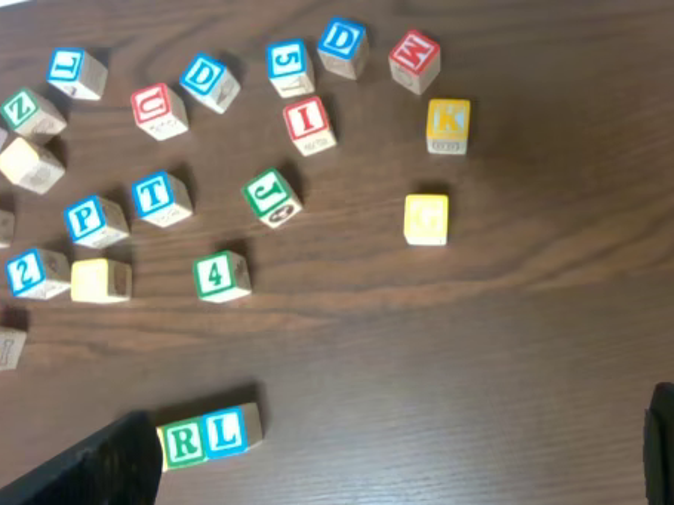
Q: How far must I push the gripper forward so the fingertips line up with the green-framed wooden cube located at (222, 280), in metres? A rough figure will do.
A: Depth-wise, along the approach, the green-framed wooden cube located at (222, 280) lies in front of the fingers by 0.24m.
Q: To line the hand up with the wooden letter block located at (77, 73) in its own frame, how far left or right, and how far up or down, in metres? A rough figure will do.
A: The in-plane displacement from the gripper axis to the wooden letter block located at (77, 73) amounts to 0.26m to the left and 0.05m up.
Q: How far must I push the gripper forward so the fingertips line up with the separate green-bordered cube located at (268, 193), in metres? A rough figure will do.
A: Depth-wise, along the approach, the separate green-bordered cube located at (268, 193) lies in front of the fingers by 0.28m.
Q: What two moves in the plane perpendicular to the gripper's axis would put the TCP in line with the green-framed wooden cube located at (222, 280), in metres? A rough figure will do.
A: The sideways and vertical offset from the gripper's axis to the green-framed wooden cube located at (222, 280) is 0.12m to the left and 0.09m down.
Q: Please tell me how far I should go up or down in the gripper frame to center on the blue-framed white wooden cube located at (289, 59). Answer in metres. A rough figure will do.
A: The TCP, moving up or down in the gripper's frame to center on the blue-framed white wooden cube located at (289, 59), needs to go 0.06m up.
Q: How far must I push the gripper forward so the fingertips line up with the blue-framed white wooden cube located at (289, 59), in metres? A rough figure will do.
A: Depth-wise, along the approach, the blue-framed white wooden cube located at (289, 59) lies in front of the fingers by 0.34m.
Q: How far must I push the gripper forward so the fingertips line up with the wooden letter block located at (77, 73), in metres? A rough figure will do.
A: Depth-wise, along the approach, the wooden letter block located at (77, 73) lies in front of the fingers by 0.36m.
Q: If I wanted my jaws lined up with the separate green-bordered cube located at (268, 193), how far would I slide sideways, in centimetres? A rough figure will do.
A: The lateral move that lines the hand up with the separate green-bordered cube located at (268, 193) is 9cm to the left.
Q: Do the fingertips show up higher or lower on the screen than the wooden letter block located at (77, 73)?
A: The fingertips are lower in the picture.
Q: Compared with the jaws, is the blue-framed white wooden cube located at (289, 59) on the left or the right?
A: The blue-framed white wooden cube located at (289, 59) lies to the gripper's left.
